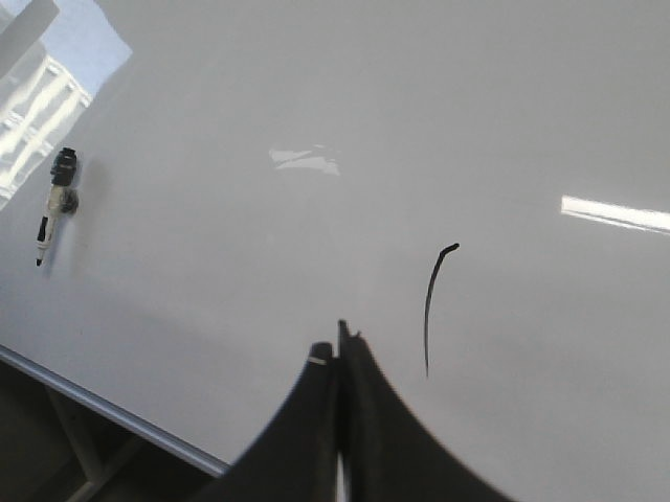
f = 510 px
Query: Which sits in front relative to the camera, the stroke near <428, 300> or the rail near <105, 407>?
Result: the stroke
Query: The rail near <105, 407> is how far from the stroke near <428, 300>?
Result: roughly 38.3 centimeters
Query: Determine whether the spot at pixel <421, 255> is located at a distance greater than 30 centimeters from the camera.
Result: yes
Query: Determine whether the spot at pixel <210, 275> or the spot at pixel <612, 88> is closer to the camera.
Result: the spot at pixel <612, 88>
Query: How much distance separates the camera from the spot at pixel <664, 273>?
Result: roughly 34.0 centimeters
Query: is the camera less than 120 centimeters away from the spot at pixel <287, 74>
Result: yes
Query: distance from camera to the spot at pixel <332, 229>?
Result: roughly 45.1 centimeters
